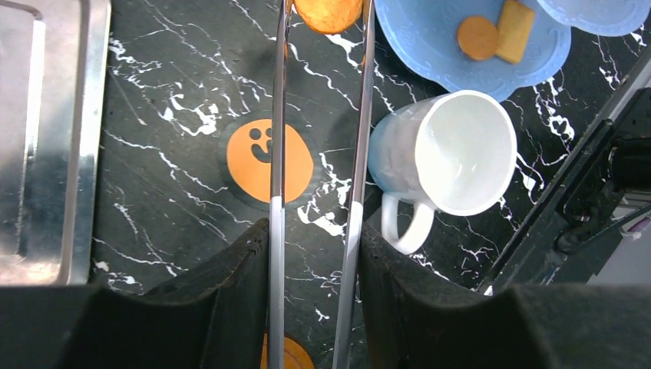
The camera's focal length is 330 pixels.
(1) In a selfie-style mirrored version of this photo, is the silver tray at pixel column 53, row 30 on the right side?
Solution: Yes
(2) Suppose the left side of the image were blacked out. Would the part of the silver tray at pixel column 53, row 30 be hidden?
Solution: Yes
